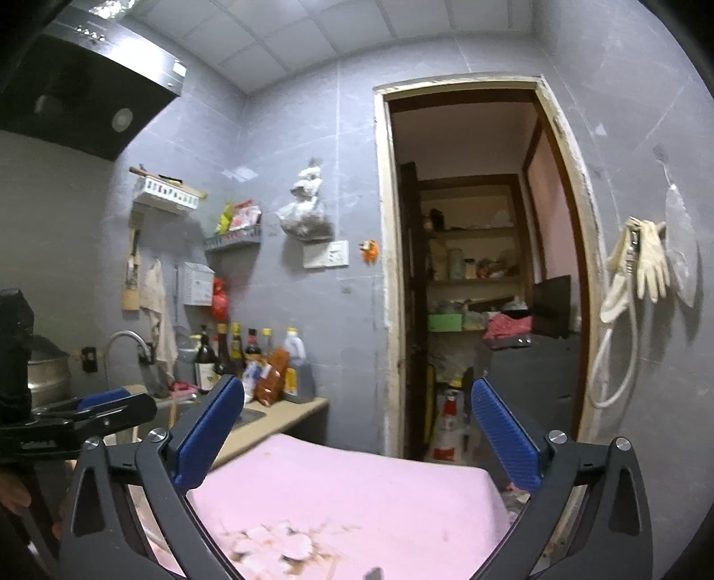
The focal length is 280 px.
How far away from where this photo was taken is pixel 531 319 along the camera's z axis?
1436 millimetres

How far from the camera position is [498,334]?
160.0 cm

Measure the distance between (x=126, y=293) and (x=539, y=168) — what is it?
2195 millimetres

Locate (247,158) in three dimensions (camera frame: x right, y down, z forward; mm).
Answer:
(-516, -677, 1133)

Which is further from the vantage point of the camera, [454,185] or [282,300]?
[454,185]

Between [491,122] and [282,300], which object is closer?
[282,300]

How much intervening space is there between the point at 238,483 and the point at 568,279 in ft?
4.522

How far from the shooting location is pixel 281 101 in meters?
1.092

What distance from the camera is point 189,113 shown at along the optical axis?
0.860m

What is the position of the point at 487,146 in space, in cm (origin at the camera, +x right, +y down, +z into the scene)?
(104.6, -119.4, 173.1)

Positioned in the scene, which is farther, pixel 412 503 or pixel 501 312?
pixel 501 312

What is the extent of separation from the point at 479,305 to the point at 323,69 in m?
1.837

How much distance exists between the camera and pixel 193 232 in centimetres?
97.5

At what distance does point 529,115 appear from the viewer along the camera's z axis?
1.195m

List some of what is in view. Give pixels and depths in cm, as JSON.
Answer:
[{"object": "table", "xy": [357, 482], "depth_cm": 39.9}]

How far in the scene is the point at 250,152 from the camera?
112.8 centimetres

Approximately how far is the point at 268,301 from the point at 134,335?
53.8 centimetres

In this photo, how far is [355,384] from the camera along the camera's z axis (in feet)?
2.904
